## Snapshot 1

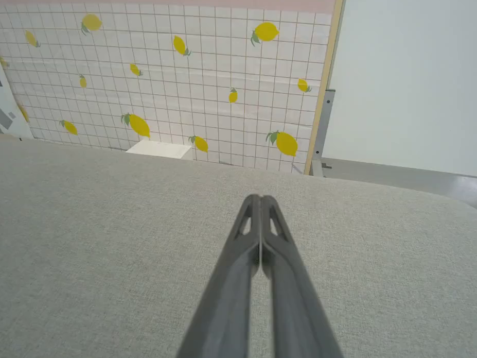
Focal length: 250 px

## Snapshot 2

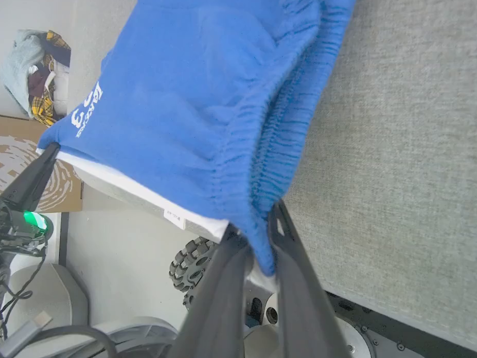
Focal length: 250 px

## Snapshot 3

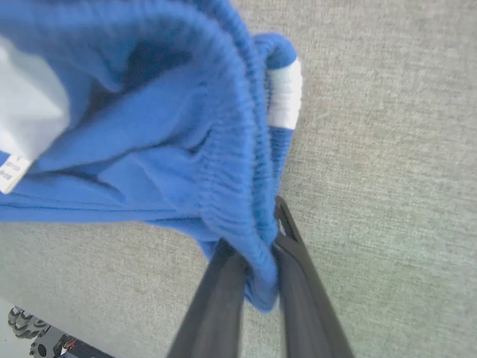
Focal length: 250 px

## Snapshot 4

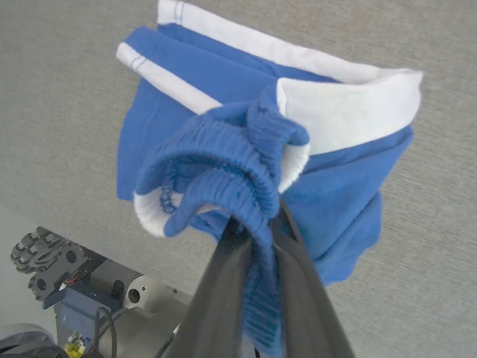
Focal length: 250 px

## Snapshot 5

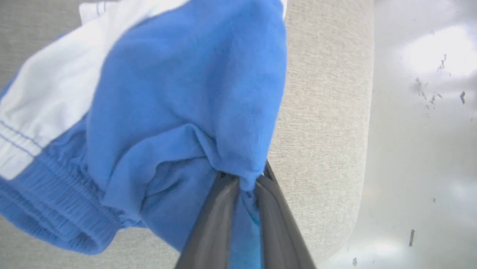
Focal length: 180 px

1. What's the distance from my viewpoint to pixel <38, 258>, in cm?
~13 cm
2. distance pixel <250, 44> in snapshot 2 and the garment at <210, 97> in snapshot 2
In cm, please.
~4 cm
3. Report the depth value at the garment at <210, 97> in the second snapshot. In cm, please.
~16 cm
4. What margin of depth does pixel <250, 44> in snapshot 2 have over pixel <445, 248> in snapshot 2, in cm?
~4 cm
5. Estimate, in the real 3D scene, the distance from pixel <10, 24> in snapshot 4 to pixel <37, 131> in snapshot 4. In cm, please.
~10 cm
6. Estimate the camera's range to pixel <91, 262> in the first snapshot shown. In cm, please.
~28 cm
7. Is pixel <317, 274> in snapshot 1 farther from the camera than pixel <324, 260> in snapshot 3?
Yes
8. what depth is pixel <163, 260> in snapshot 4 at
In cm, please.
~23 cm
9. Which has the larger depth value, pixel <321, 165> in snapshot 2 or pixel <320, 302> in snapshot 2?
Pixel <321, 165> in snapshot 2
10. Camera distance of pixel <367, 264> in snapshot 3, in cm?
~10 cm
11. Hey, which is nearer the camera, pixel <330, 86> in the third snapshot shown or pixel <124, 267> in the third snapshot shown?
Pixel <330, 86> in the third snapshot shown
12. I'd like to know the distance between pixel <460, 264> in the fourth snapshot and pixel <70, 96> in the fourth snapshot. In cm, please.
~33 cm
